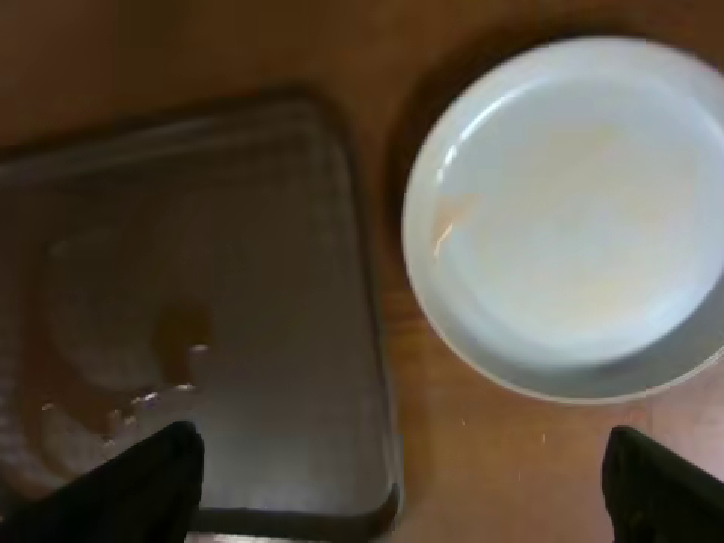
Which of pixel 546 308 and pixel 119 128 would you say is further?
pixel 119 128

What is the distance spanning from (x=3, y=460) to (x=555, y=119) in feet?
1.776

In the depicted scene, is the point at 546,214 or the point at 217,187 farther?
the point at 217,187

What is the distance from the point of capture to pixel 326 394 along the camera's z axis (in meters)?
0.339

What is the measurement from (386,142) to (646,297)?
0.175 meters

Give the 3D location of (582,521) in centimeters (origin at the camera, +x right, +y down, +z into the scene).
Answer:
(13.4, 15.2, 28.6)

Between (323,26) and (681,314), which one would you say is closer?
(681,314)

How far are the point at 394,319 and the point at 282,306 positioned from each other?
8.1 centimetres

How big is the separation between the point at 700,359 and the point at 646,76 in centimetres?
14.5

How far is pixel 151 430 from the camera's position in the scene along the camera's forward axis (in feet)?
1.311

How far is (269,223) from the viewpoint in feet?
1.113

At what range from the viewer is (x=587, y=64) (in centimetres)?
23.7

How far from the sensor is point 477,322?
28.6cm

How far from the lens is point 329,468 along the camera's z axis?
0.346 m

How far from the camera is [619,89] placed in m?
0.239

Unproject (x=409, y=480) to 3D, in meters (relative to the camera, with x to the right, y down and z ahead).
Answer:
(0.032, 0.139, 0.324)

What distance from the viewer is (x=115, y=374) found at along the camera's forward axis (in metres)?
0.407
